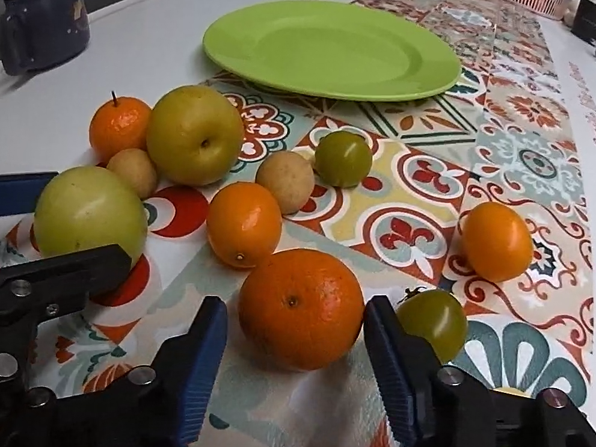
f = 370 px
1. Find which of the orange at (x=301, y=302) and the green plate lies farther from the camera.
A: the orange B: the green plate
B
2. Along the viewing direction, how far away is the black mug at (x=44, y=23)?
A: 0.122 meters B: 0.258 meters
B
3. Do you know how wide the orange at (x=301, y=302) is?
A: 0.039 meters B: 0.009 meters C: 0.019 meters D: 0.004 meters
A
